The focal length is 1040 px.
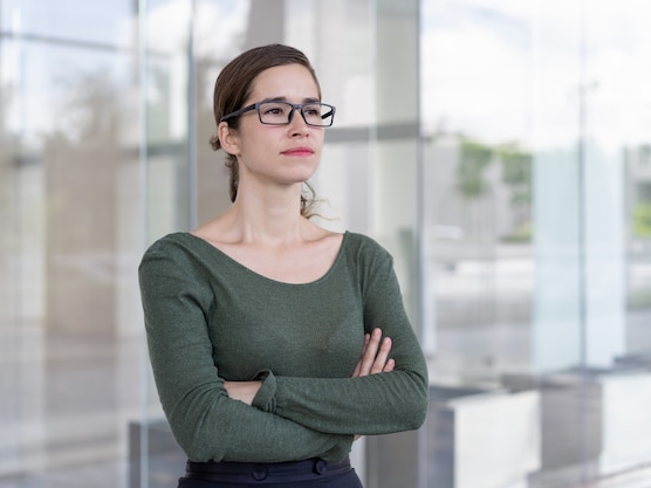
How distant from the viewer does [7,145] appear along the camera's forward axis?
4.69m

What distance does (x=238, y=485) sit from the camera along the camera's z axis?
1.96 m

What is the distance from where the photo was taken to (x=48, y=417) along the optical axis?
16.6 ft

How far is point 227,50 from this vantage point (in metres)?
4.66

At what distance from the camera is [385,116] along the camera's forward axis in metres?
5.18

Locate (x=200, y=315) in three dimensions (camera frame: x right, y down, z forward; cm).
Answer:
(-24, 13, 197)

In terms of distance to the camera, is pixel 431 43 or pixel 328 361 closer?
pixel 328 361

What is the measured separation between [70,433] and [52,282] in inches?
29.4

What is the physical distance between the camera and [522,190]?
21.7 feet

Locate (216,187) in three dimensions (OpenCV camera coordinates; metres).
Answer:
(-0.49, -0.25, 4.64)

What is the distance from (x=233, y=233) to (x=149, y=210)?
2.78 meters

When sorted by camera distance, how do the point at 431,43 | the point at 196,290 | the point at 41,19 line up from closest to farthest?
the point at 196,290, the point at 41,19, the point at 431,43

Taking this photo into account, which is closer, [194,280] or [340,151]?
[194,280]

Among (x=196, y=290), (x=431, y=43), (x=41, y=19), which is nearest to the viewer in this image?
(x=196, y=290)

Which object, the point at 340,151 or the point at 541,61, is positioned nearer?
the point at 340,151

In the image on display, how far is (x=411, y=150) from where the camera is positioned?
522 cm

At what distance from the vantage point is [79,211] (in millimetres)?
5171

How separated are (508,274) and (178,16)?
116 inches

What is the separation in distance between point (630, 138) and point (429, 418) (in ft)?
8.99

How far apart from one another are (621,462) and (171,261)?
16.0 ft

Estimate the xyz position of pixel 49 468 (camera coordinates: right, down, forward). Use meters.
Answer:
(-1.31, 1.07, 5.00)

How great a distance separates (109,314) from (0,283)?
69 cm

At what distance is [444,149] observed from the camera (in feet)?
20.7
